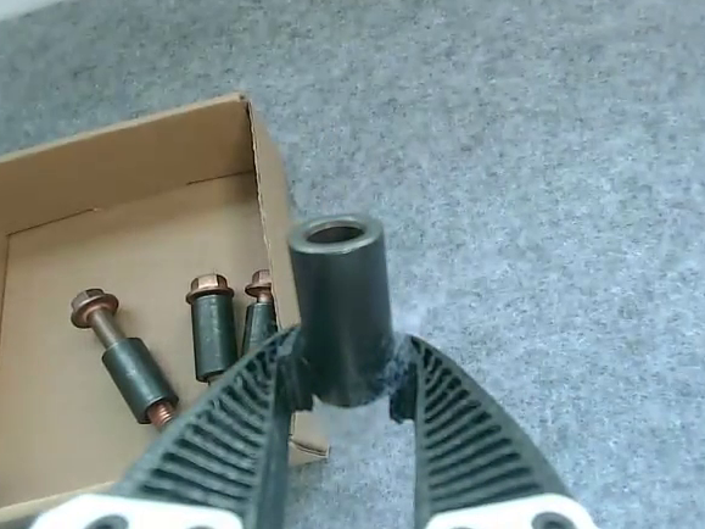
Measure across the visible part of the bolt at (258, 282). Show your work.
Real size ≈ 1.3 cm
Opposite edges: (258, 271), (258, 301)
Size in pixels = 301 − 271 = 30 px
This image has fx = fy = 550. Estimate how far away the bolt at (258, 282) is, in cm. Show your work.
Distance from the camera = focal length × real size / size in pixels = 550 × 1.3 / 30 = 23.8 cm
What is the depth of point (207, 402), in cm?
9.6
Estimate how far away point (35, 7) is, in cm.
35.6
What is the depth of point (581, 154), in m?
0.256
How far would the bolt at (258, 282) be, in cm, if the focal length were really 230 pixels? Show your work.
Distance from the camera = focal length × real size / size in pixels = 230 × 1.3 / 30 = 10.0 cm
